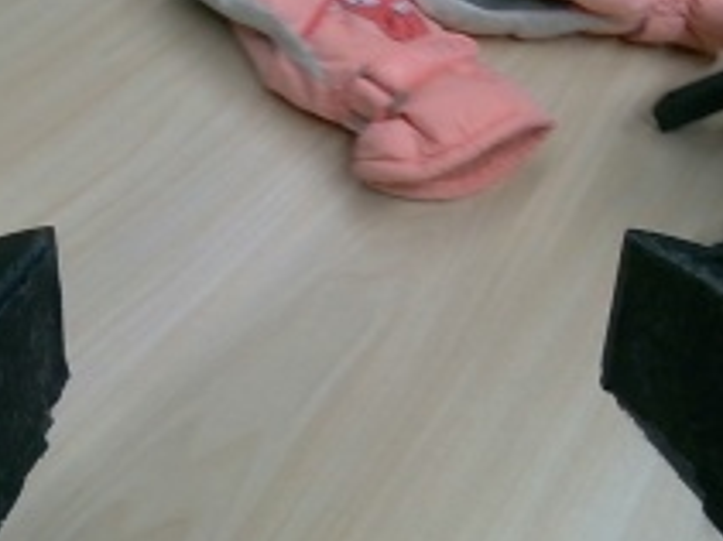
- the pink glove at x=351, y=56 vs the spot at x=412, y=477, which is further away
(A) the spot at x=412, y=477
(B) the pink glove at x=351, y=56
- B
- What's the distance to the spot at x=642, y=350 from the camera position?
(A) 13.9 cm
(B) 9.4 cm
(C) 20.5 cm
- B
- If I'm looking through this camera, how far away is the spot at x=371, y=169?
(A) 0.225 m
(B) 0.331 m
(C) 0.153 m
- B
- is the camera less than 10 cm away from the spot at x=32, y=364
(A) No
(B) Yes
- B
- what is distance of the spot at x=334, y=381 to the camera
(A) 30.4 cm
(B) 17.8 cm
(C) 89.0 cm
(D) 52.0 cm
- A
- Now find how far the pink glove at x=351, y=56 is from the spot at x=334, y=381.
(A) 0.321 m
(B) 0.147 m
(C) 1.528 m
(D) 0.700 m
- B
